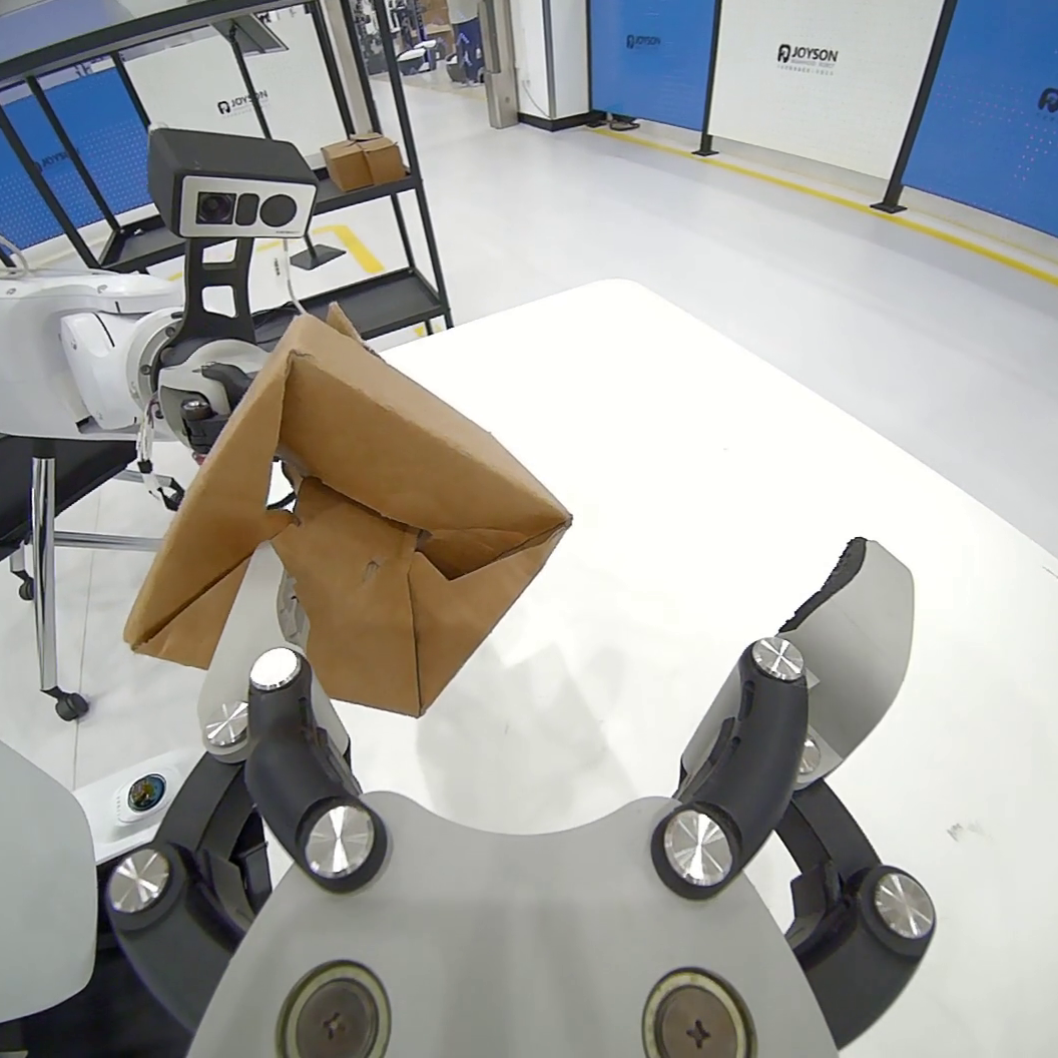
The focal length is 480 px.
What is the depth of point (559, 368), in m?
0.572
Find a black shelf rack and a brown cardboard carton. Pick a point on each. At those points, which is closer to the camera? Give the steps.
Black shelf rack: at (400, 299), depth ≈ 137.7 cm
Brown cardboard carton: at (395, 545), depth ≈ 14.8 cm
Compare the depths: 14.8 < 137.7
Answer: brown cardboard carton
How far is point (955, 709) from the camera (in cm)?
28.8
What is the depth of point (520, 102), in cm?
386.6
